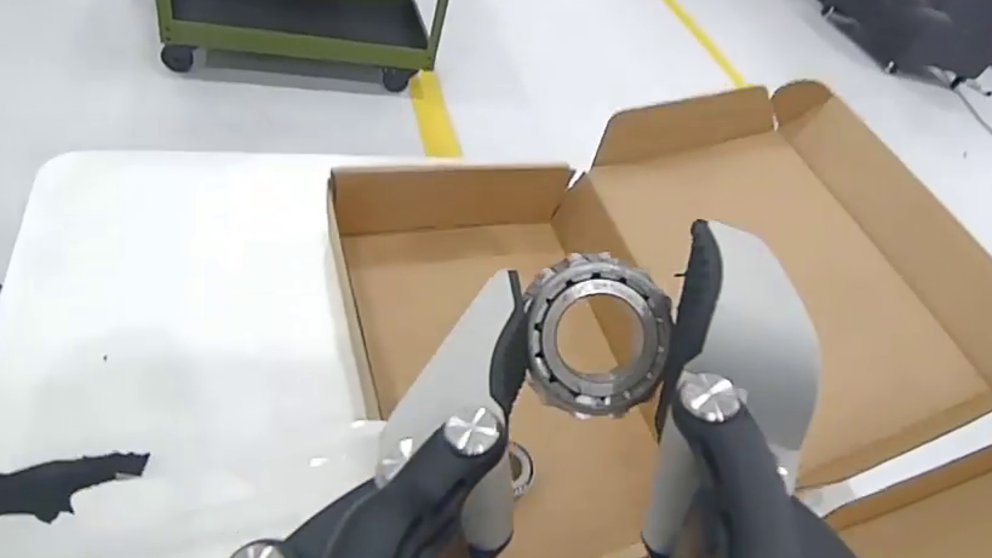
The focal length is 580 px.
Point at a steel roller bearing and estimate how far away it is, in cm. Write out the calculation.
Position in the image: (583, 276)
Endpoints: (595, 254), (603, 415)
Size in the image = sqrt((603 - 595)**2 + (415 - 254)**2) = 161 px
Physical size ~ 3.4 cm
Depth = focal length * physical size / size in the image = 580 * 3.4 / 161 = 12.2 cm
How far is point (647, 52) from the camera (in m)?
2.132
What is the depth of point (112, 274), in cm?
39.1
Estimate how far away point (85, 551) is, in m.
0.291
